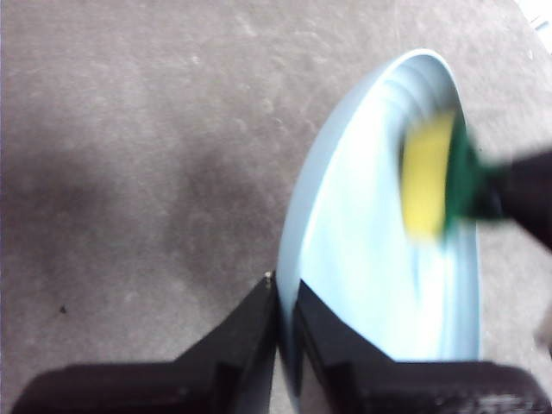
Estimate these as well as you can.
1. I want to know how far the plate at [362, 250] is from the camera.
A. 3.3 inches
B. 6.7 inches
B
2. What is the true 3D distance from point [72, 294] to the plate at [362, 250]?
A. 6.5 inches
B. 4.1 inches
A
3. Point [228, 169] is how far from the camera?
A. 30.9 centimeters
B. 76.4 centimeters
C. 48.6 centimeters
A
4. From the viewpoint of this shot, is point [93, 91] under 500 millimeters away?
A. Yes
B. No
A
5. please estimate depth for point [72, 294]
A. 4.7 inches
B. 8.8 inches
B
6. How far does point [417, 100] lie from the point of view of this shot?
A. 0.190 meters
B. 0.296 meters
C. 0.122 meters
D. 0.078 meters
A
